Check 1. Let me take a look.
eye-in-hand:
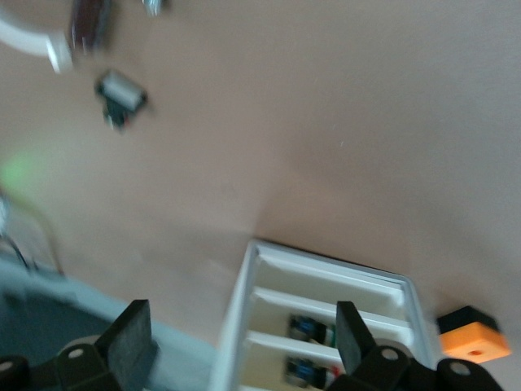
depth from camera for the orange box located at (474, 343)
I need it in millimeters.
538
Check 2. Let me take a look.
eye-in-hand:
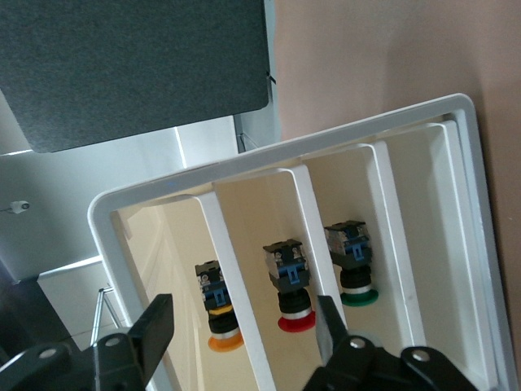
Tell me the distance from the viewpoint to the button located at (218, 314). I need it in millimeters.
278
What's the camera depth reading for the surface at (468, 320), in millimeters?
290
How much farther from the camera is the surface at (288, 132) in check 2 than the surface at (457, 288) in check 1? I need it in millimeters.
124
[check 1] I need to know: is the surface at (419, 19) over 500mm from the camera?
No
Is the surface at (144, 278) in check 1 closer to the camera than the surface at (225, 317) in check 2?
No
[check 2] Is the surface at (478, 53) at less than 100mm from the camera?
No
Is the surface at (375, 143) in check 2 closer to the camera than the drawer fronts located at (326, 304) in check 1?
Yes
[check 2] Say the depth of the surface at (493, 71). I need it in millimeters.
236
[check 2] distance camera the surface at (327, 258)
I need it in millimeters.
233
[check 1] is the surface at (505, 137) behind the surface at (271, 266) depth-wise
No
